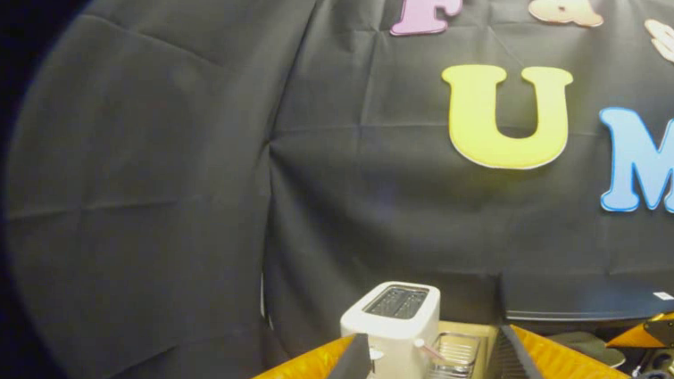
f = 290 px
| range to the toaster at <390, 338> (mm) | 353 |
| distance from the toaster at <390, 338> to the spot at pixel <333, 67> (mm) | 863 |
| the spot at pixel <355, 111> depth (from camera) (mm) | 801 |
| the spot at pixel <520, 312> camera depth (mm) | 306 |
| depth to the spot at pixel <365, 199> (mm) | 766 |
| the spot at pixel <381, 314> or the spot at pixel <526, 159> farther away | spot at pixel <526, 159> |
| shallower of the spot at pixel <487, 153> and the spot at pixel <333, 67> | spot at pixel <487, 153> |
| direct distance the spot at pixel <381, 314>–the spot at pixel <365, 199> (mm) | 407 |
